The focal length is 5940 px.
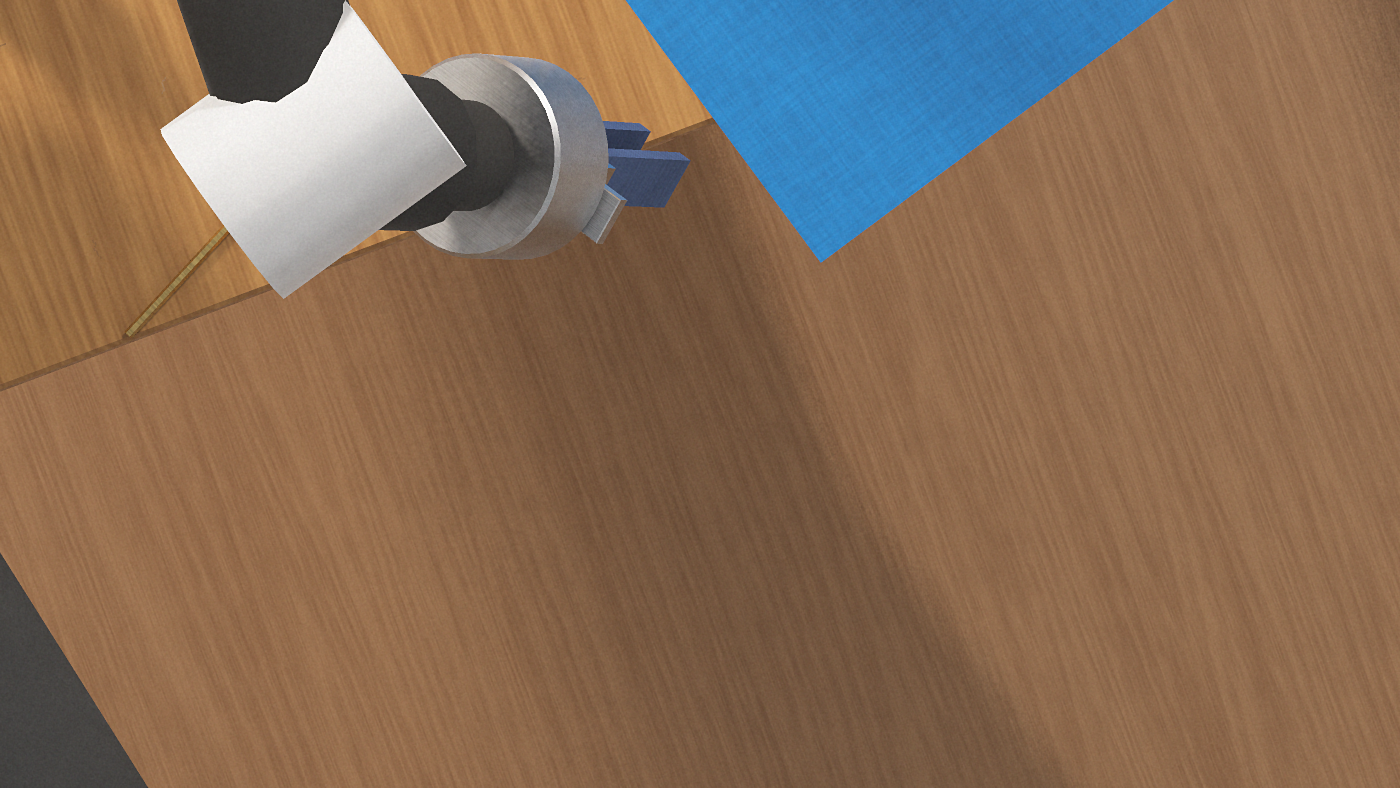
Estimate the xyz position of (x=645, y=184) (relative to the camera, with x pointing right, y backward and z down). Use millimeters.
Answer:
(-23, -2459, -87)

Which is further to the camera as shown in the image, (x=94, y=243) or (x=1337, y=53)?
(x=1337, y=53)

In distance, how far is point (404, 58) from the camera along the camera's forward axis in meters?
2.61

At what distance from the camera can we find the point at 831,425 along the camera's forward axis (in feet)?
10.97

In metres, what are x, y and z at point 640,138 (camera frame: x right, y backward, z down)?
(-0.025, -2.484, -0.107)

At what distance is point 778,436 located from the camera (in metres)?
3.34

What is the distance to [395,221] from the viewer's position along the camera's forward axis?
228.9cm

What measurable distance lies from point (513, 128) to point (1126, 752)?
108.5 centimetres

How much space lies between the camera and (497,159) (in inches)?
92.00

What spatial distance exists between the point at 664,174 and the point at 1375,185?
3.150 ft

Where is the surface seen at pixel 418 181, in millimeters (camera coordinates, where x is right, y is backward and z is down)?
(-106, -2243, -80)

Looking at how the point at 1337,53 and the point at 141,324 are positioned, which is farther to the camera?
the point at 1337,53

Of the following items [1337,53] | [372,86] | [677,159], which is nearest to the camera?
[372,86]

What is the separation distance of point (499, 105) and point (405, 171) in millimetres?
126

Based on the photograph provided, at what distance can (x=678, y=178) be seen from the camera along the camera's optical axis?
247.9 centimetres

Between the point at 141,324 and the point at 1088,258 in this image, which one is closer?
the point at 141,324

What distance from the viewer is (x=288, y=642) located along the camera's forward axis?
334.3 cm

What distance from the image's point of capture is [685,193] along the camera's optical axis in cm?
334.2

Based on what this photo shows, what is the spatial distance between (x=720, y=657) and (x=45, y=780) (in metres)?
1.32

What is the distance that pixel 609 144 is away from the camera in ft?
8.09

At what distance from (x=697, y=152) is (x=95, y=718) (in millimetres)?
1317

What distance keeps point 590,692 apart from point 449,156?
1132 mm

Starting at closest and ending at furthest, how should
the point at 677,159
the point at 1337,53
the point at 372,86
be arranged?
the point at 372,86
the point at 677,159
the point at 1337,53
